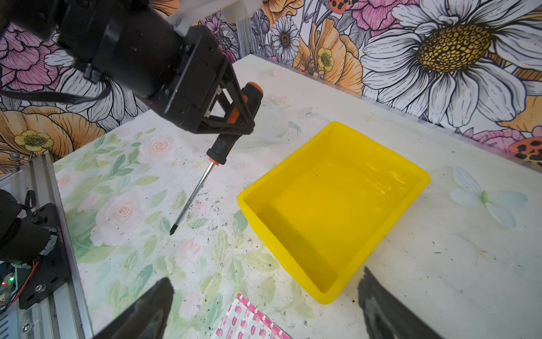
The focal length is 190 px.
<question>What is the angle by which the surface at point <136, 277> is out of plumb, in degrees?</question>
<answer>90 degrees.</answer>
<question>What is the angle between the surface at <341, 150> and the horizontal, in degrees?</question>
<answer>88 degrees.</answer>
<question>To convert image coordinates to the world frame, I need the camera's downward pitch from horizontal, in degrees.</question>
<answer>51 degrees.</answer>
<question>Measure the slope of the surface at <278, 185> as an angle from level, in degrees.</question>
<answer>89 degrees.</answer>
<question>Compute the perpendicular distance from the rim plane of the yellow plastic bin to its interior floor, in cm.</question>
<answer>7cm.</answer>
